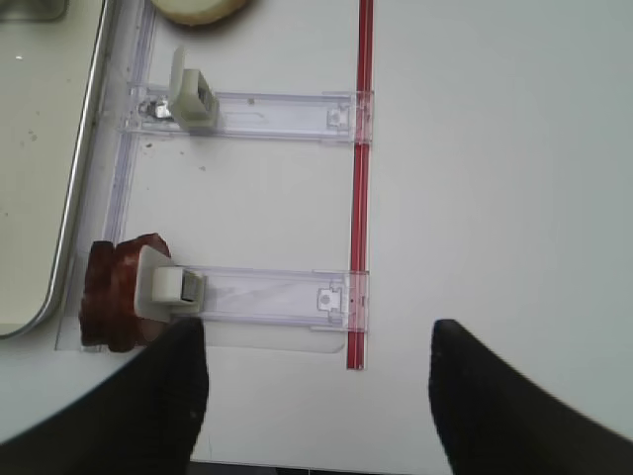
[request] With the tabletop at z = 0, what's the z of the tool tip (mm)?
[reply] 186 millimeters
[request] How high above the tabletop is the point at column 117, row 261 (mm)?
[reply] 56 millimeters
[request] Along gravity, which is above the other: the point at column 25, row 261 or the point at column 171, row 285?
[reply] The point at column 171, row 285
